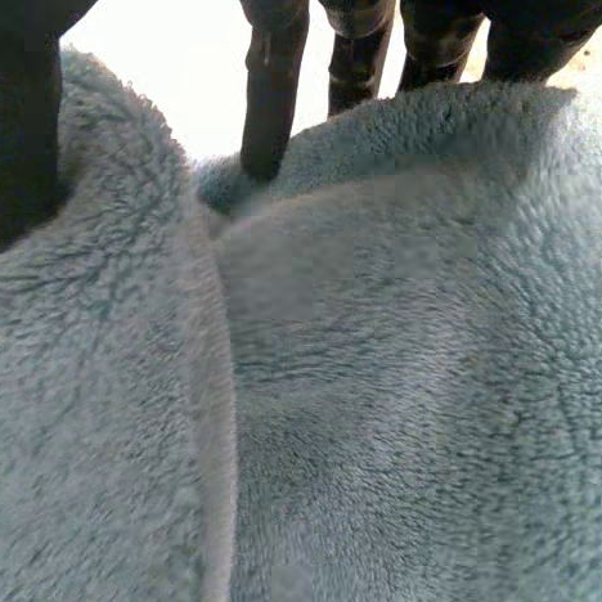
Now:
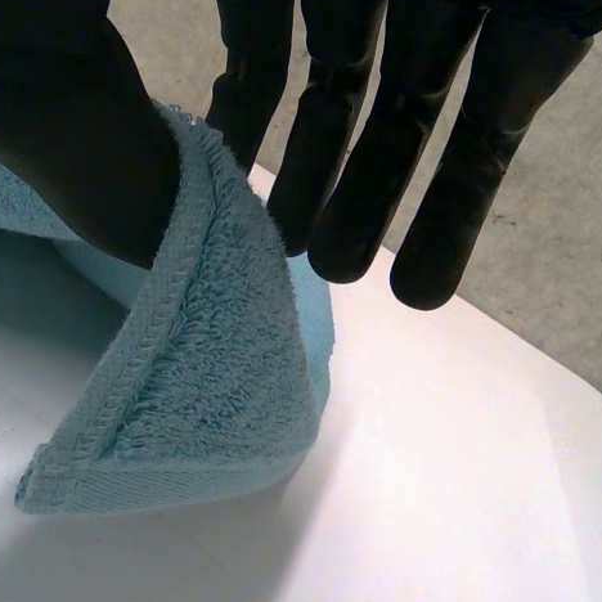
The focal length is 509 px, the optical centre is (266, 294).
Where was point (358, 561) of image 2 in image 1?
out of view
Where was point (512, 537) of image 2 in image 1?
out of view
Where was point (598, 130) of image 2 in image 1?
out of view
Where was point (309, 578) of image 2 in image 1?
out of view
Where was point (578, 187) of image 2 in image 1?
out of view
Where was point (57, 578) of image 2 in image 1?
out of view
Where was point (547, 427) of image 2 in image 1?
out of view
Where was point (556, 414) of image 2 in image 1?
out of view
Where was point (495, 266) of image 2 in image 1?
out of view
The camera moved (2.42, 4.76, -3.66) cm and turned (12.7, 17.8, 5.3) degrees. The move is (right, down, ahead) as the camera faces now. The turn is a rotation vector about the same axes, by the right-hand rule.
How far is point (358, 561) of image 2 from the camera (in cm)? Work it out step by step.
In image 1: out of view, so can't triangulate
Depth by eye: about 21.0 cm
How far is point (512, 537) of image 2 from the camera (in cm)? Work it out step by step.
In image 1: out of view, so can't triangulate
Depth by eye: about 27.8 cm
